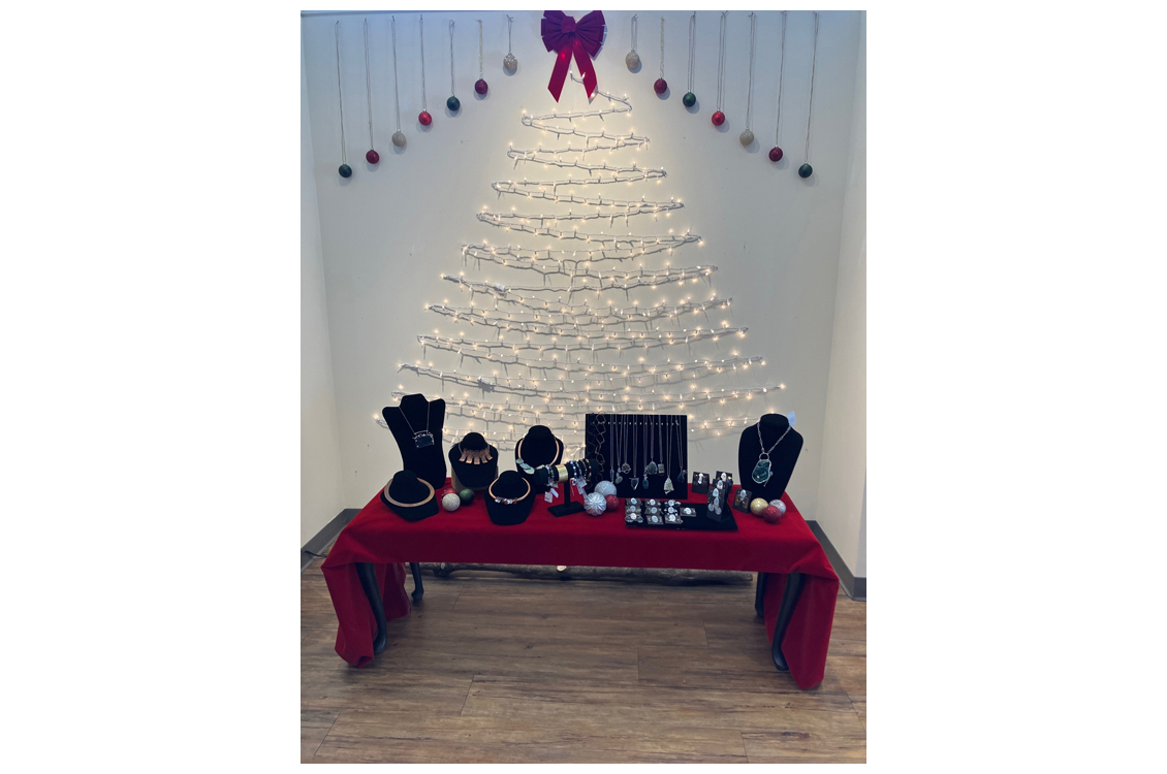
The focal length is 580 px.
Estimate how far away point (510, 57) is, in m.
2.90
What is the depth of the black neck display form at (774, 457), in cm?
234.6
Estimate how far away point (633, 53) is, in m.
2.85
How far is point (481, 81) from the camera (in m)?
2.92
